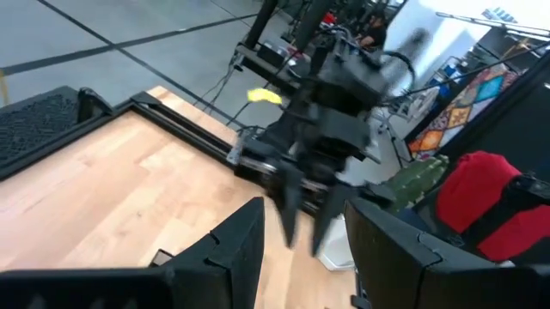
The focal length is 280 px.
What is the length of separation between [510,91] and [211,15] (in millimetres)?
4969

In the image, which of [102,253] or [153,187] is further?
[153,187]

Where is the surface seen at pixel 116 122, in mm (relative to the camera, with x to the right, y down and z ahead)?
(-388, -85, 667)

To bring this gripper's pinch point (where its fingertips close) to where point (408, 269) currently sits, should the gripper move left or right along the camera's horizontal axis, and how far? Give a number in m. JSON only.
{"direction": "right", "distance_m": 0.020}

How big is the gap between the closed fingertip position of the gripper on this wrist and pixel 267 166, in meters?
0.200

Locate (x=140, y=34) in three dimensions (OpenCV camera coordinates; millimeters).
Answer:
(-1435, -1290, 2896)

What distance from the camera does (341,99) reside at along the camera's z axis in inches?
13.03

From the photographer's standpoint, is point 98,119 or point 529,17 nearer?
point 98,119

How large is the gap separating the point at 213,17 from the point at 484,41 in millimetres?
4473

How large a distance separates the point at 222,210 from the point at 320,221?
0.394 meters

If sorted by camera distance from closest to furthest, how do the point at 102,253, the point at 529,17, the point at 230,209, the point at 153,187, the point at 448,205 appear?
the point at 102,253
the point at 153,187
the point at 230,209
the point at 448,205
the point at 529,17

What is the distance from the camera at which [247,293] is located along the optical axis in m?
0.076

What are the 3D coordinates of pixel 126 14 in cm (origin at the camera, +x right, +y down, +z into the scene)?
(-167.7, -160.0, 306.9)

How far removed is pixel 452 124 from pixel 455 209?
2.627 meters

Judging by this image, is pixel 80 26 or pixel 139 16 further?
pixel 139 16

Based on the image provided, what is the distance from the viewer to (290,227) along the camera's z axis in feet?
0.915

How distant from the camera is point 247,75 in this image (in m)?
3.588

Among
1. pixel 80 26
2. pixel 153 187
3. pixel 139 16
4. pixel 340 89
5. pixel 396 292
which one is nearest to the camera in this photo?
pixel 396 292

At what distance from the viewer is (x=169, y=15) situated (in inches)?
146.33

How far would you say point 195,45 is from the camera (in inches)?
134.94

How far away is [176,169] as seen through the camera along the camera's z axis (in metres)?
0.661

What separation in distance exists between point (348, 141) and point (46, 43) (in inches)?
103.88

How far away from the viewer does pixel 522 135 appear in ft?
7.076

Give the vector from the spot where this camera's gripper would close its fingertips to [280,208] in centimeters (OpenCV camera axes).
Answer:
(-0.6, 3.6, 19.5)

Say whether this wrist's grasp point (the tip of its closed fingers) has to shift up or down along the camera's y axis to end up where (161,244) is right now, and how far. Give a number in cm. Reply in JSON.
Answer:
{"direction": "down", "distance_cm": 14.1}

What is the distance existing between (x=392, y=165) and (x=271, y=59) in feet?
10.750

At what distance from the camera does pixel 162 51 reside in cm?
288.3
